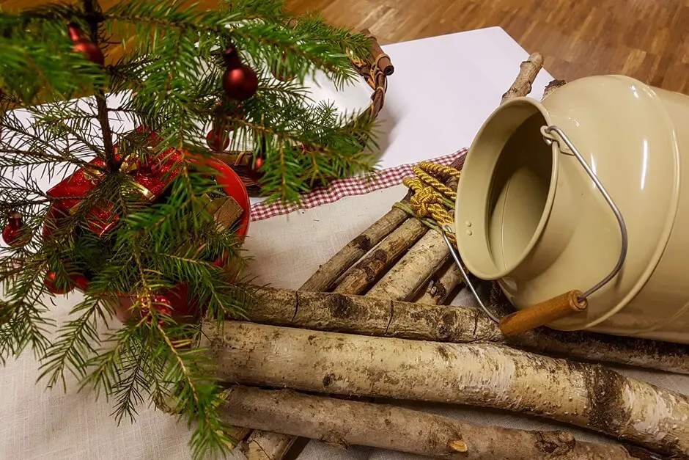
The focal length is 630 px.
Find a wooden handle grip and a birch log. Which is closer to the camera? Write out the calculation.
Wooden handle grip: at (542, 313), depth ~ 64.1 cm
Birch log: at (354, 251), depth ~ 81.7 cm
Compare the depths: 64.1 < 81.7
Closer to the camera: wooden handle grip
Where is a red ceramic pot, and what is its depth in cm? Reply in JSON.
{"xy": [181, 289], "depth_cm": 65.7}
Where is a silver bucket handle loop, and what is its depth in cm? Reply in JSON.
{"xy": [602, 191], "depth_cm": 59.0}
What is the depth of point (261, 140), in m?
0.52
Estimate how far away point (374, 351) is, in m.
0.67
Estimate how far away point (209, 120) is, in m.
0.53
